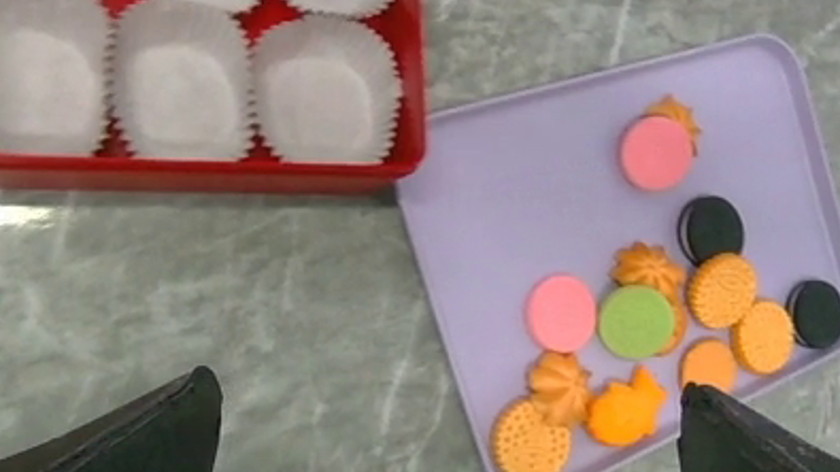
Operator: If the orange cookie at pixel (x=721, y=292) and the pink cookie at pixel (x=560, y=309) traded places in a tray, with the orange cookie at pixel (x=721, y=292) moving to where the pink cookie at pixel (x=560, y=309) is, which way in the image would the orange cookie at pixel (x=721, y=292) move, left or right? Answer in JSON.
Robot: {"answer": "left"}
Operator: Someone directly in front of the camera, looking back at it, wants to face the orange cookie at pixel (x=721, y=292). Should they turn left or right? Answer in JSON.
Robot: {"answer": "left"}
